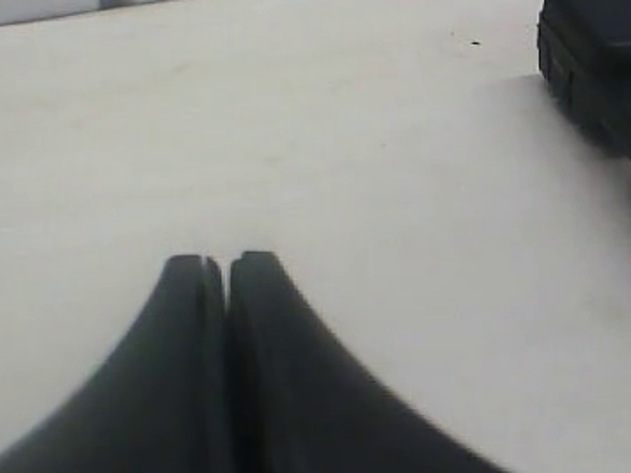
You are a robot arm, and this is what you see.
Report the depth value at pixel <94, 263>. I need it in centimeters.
The camera is 40.0 cm from pixel <94, 263>.

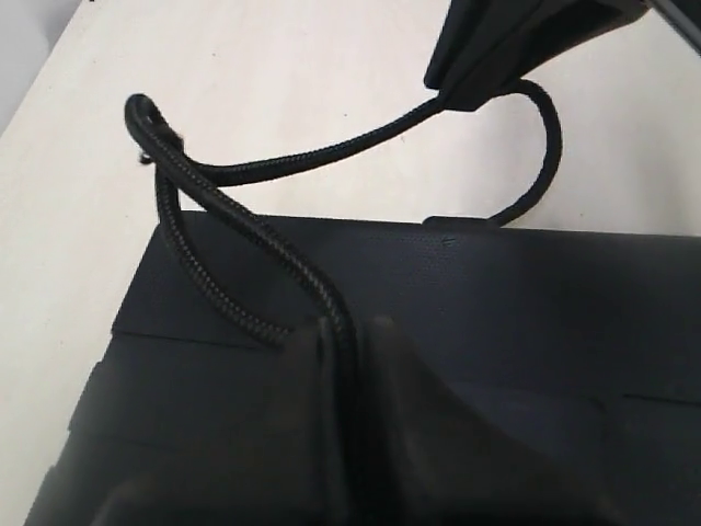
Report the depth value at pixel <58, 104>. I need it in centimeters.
The camera is 41.0 cm from pixel <58, 104>.

